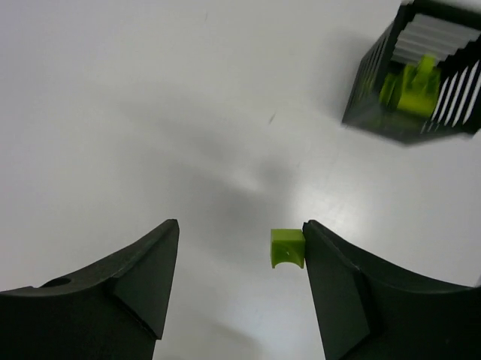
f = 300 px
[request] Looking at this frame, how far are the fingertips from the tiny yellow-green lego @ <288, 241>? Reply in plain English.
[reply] The fingertips are 0.025 metres from the tiny yellow-green lego @ <288, 241>.
